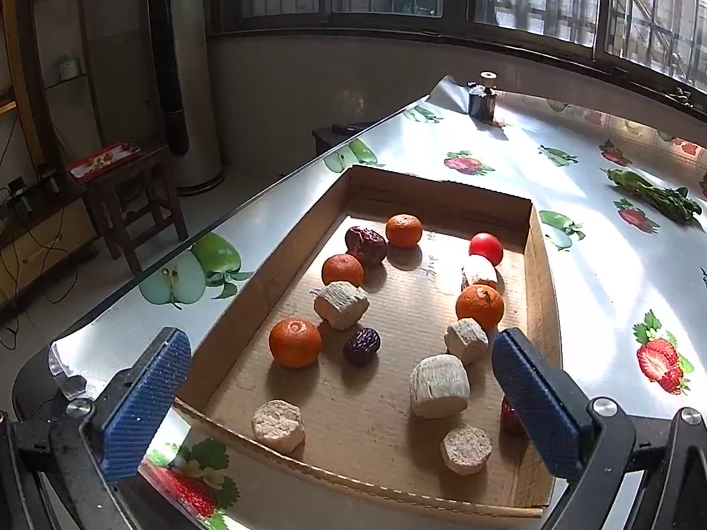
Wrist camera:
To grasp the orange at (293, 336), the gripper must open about 3.3 cm.
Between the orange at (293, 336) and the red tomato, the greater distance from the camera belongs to the red tomato.
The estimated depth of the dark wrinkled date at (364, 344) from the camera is 21.8 cm.
